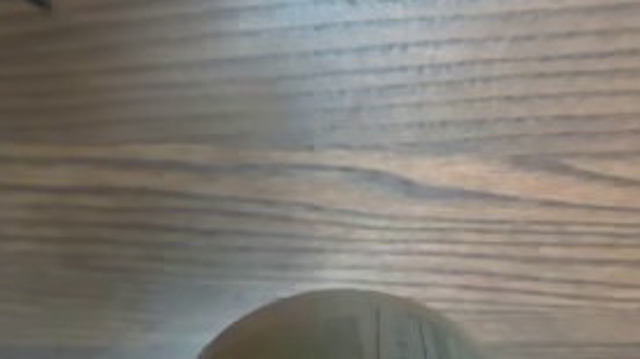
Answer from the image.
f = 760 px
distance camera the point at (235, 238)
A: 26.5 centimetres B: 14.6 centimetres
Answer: A: 26.5 centimetres
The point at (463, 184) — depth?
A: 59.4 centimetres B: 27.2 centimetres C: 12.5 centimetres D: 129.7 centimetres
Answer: B: 27.2 centimetres
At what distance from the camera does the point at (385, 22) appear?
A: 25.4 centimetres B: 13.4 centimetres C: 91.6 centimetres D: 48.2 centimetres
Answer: A: 25.4 centimetres
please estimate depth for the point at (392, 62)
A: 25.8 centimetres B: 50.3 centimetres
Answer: A: 25.8 centimetres
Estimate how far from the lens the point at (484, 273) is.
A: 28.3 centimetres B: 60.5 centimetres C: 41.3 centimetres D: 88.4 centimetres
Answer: A: 28.3 centimetres
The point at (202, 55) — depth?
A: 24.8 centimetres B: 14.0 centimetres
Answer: A: 24.8 centimetres
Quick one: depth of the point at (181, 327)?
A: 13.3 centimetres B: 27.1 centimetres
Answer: B: 27.1 centimetres
